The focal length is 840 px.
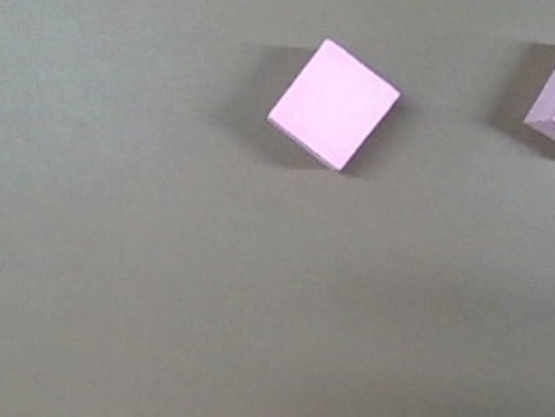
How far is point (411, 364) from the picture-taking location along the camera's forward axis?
626mm

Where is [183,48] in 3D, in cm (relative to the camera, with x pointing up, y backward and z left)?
(11.2, -60.5, 6.7)

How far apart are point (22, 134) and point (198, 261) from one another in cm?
15.6

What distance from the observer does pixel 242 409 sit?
0.621 m

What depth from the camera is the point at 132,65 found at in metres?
0.604

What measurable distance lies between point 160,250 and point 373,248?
0.515 ft

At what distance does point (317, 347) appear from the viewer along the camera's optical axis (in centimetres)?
62.1

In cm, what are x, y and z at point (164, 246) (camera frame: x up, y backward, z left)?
(-2.9, -61.2, 8.3)

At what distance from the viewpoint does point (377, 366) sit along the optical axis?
62.4cm

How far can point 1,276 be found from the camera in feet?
1.991

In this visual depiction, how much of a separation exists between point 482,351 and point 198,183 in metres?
0.248

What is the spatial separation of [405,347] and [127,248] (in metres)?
0.220

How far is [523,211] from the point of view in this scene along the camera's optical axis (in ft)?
2.047

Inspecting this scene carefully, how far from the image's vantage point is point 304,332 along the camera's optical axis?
62.0cm

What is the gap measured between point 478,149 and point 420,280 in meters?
0.105

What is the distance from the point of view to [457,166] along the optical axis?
24.38 inches

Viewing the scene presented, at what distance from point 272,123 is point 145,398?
0.225 meters

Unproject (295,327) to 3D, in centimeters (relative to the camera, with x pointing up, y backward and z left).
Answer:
(-9.0, -61.9, -1.3)
